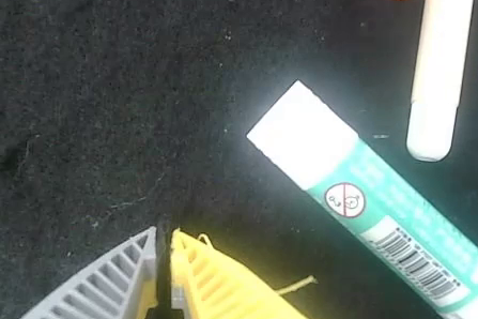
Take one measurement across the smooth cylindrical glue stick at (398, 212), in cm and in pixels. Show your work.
True size ≈ 1.8 cm
Endpoints: (367, 247), (417, 192)
Size in the image = √((417 - 367)² + (247 - 192)²) = 74 px
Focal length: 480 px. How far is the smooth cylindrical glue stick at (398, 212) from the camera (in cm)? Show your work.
Distance = focal length × true size / size in the image = 480 × 1.8 / 74 = 11.7 cm
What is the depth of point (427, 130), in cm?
13.9
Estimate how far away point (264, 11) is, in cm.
14.0
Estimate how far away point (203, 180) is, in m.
0.14
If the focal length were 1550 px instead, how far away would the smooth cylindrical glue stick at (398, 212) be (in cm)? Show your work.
Distance = focal length × true size / size in the image = 1550 × 1.8 / 74 = 37.7 cm
